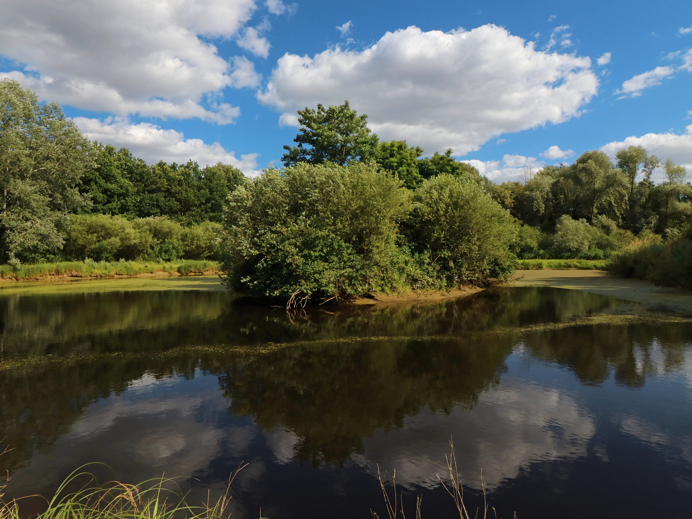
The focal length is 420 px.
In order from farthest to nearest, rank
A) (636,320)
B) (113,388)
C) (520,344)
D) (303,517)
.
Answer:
(636,320) > (520,344) > (113,388) > (303,517)

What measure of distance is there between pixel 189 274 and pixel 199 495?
3891 cm

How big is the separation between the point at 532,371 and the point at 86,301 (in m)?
22.8

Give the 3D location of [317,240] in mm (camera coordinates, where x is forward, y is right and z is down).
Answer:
(19373, -1312, -868)

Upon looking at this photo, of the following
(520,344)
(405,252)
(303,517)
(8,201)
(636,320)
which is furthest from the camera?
(8,201)

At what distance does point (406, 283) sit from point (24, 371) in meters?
17.0

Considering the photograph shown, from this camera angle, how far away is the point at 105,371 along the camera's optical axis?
34.7 ft

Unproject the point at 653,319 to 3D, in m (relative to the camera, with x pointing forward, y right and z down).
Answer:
(16.13, 12.16, 2.38)

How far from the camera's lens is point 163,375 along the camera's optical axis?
405 inches

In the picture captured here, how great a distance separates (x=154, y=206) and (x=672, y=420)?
6462 cm

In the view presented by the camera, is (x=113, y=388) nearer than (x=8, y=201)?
Yes

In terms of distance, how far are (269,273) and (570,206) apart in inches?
1867

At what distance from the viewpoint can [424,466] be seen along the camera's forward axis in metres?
5.87

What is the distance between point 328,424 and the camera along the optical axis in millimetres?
7327

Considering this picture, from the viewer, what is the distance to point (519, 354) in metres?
11.8

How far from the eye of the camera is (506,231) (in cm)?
2655

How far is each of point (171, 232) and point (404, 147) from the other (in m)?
27.1

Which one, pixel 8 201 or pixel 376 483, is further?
pixel 8 201

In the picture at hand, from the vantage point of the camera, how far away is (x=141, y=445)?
21.9 ft

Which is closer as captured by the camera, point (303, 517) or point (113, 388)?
point (303, 517)

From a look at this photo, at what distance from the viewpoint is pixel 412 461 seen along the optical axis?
6.00 meters

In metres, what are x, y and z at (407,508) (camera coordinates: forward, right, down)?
(4.94, 0.73, 2.96)

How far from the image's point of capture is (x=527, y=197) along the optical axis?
5750cm
